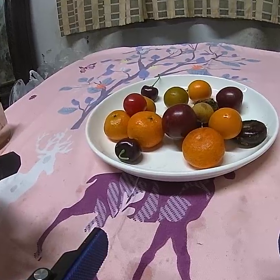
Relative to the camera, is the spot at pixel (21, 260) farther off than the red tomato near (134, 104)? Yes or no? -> no
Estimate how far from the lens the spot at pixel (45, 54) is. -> 1513 millimeters
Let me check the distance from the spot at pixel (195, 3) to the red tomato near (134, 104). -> 943 millimeters
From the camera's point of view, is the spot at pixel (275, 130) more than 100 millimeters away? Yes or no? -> yes
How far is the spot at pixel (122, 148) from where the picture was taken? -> 232 millimeters
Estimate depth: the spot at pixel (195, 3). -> 900 millimeters
